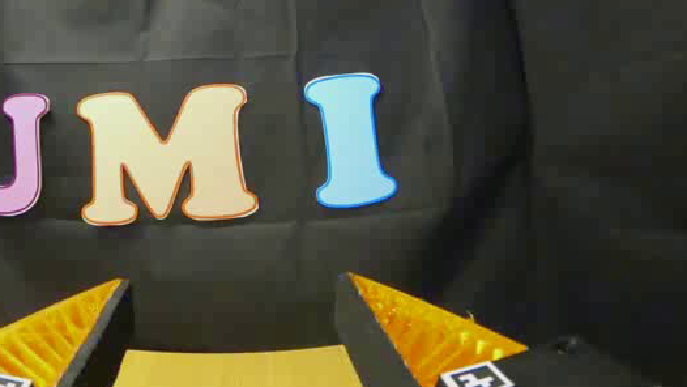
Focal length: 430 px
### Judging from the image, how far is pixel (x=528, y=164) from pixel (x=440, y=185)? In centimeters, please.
Going straight from pixel (x=528, y=164) to pixel (x=440, y=185) covers 25.4 centimeters.

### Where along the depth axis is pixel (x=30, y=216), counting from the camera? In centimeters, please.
From the viewpoint of this photo, pixel (x=30, y=216) is 70.0 centimeters away.

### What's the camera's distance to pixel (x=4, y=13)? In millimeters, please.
Pixel (x=4, y=13) appears at a camera distance of 682 millimeters.

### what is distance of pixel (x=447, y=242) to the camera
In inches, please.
Along the camera's viewing axis, pixel (x=447, y=242) is 34.6 inches out.

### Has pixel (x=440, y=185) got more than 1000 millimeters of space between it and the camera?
no

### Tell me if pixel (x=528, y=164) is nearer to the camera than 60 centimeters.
no

